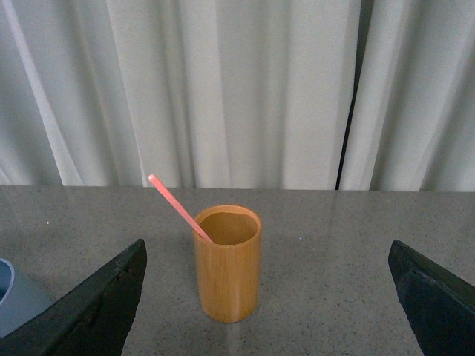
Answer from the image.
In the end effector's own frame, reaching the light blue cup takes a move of 9 inches to the left, 8 inches down and 5 inches forward.
